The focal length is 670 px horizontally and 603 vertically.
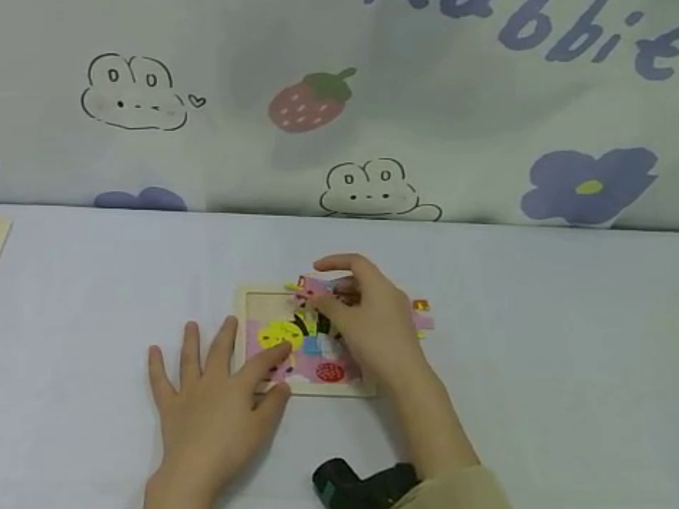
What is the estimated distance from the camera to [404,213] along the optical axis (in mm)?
682

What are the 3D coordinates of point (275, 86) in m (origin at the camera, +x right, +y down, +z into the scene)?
(-0.051, -0.151, 0.528)

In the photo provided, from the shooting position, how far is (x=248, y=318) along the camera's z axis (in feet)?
1.88

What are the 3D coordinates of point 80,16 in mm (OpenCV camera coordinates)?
(-196, -201, 464)

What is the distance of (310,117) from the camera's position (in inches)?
22.52

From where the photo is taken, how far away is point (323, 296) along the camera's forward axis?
22.01 inches

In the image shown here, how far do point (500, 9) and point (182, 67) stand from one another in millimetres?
242

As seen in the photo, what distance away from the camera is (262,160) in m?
0.61

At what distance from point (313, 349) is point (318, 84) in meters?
0.24

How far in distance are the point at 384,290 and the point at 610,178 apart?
0.853 ft

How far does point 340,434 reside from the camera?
1.679 ft

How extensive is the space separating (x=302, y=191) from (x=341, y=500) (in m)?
0.31

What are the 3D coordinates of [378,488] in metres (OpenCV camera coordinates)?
(0.022, 0.167, 0.477)

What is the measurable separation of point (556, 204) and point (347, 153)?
0.680 feet

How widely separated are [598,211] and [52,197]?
526mm

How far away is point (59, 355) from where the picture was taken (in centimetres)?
52.3

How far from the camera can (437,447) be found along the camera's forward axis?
1.491ft

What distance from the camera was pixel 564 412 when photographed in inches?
22.15
